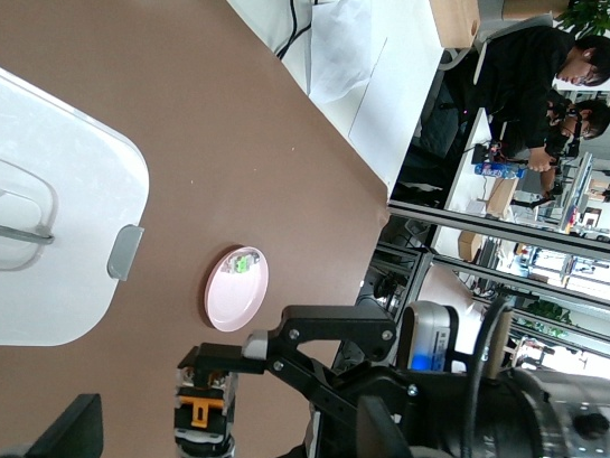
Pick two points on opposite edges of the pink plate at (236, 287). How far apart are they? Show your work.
Real size ≈ 17.9 cm
Edges: (217, 327), (256, 248)
Size in the image = sqrt((256 - 217)^2 + (327 - 248)^2) = 88 px
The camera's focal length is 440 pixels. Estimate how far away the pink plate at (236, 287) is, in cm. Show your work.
Distance = focal length * real size / size in the image = 440 * 17.9 / 88 = 89.5 cm
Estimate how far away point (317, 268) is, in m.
1.163
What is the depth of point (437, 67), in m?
1.449
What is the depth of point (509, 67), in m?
2.080
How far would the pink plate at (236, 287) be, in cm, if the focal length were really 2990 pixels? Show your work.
Distance = focal length * real size / size in the image = 2990 * 17.9 / 88 = 608.2 cm
